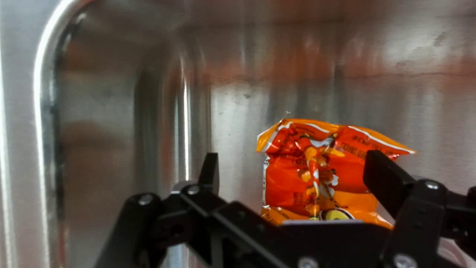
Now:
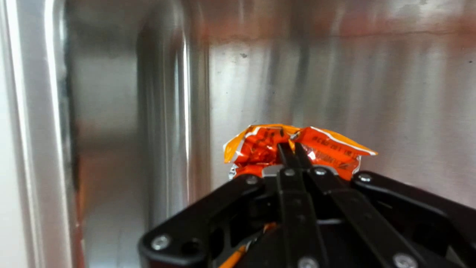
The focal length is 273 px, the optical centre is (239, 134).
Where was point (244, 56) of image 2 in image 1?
[247, 96]
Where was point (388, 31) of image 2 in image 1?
[399, 72]
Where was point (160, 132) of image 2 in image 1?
[158, 179]
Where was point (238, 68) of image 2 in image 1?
[241, 109]
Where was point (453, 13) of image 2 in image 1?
[469, 55]
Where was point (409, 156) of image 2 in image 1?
hidden
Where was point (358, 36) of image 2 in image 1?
[368, 77]
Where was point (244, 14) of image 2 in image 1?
[248, 54]
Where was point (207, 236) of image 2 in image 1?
on the gripper
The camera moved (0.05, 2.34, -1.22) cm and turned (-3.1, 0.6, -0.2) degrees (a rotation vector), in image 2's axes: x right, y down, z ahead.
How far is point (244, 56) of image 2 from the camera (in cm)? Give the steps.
Same point in image 1: (247, 96)
Lens distortion: small
Corrected for the turn = (247, 96) rotated by (3.1, -0.6, 0.2) degrees = (244, 81)
Disparity in y = 81 − 56 = 25 px
Pixels from centre = 81 − 134 = -53 px
Depth = (focal length × move down − pixels from centre × move ahead) / disparity = (273 × 2.34 − (-53) × (-1.22)) / 25 = (638.82 − 64.66) / 25 = 574.16 / 25 = 23.0 cm
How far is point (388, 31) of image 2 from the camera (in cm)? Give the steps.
Same point in image 1: (399, 72)
Lens distortion: small
Corrected for the turn = (399, 72) rotated by (3.1, -0.6, 0.2) degrees = (398, 57)
Disparity in y = 57 − 31 = 26 px
Pixels from centre = 57 − 134 = -77 px
Depth = (focal length × move down − pixels from centre × move ahead) / disparity = (273 × 2.34 − (-77) × (-1.22)) / 26 = (638.82 − 93.94) / 26 = 544.88 / 26 = 21.0 cm
